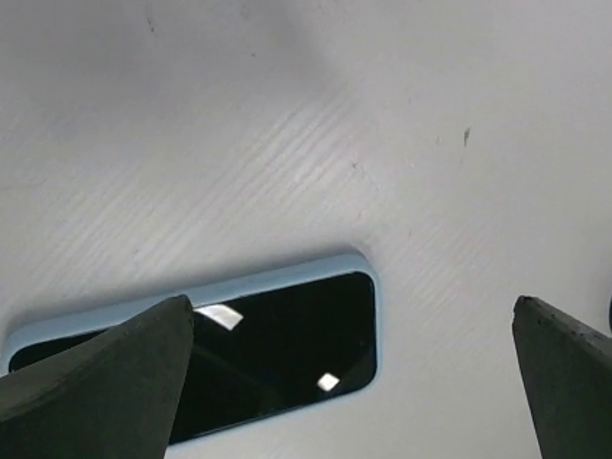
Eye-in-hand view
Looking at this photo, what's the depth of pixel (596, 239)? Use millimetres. 286
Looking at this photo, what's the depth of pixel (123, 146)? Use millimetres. 201
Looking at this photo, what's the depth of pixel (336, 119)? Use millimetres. 217
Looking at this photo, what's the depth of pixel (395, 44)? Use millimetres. 210
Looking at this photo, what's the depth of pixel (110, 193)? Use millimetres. 207
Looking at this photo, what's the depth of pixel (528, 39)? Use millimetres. 223
